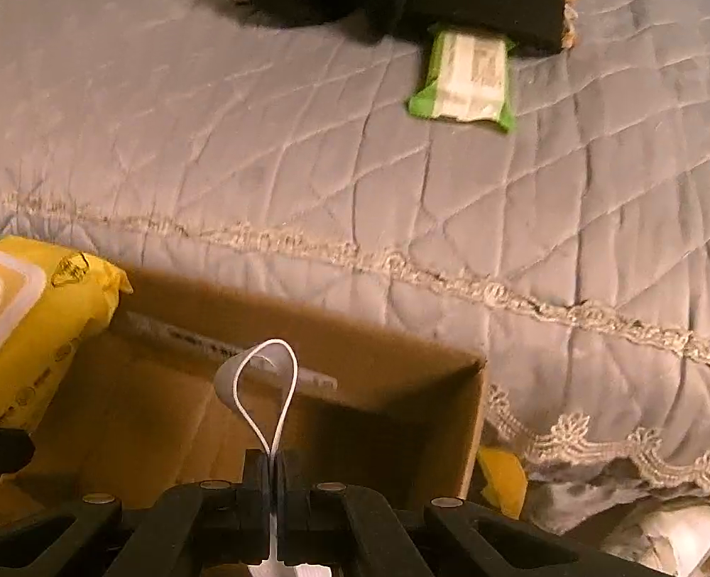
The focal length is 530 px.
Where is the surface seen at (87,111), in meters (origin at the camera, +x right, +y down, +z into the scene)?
(-0.184, -0.131, 0.329)

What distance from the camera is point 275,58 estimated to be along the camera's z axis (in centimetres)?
34.5

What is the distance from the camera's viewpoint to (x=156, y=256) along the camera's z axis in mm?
288

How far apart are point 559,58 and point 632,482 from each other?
0.938ft

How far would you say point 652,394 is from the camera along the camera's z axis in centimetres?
24.6

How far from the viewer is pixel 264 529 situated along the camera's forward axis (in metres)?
0.099

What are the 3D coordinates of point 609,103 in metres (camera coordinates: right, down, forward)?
(0.172, -0.123, 0.310)

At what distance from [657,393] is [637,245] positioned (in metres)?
0.078

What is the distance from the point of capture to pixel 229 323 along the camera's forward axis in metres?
0.237

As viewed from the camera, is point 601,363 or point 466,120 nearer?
point 601,363

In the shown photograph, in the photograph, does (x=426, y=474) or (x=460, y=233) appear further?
(x=460, y=233)

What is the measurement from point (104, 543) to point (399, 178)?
242 mm

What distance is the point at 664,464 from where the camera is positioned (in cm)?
26.1

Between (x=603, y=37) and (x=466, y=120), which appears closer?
(x=466, y=120)

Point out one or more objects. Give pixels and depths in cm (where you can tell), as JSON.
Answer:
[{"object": "grey quilted cover", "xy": [348, 140], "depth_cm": 29.7}, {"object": "open cardboard box", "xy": [432, 431]}, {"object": "green packet", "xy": [465, 74], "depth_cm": 29.6}]

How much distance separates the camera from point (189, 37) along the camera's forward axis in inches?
14.48

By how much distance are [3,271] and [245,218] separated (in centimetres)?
13.6

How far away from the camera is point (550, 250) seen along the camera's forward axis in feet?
0.868
